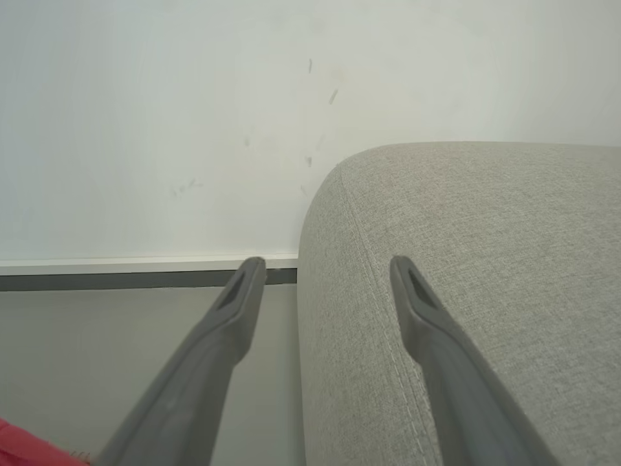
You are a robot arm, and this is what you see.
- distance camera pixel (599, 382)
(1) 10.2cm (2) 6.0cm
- 1
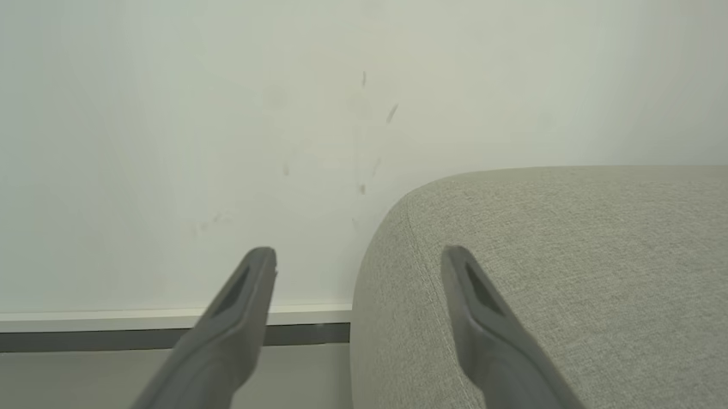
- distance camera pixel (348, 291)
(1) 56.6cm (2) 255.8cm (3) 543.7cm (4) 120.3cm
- 1
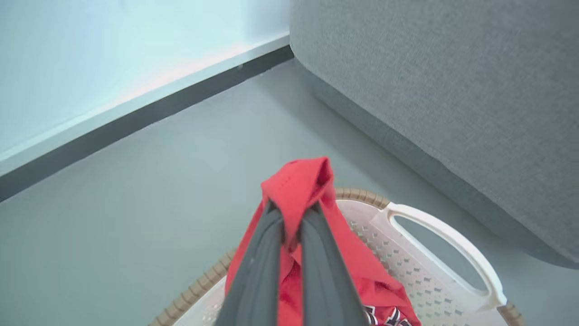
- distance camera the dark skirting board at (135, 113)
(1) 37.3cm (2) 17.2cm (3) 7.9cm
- 1
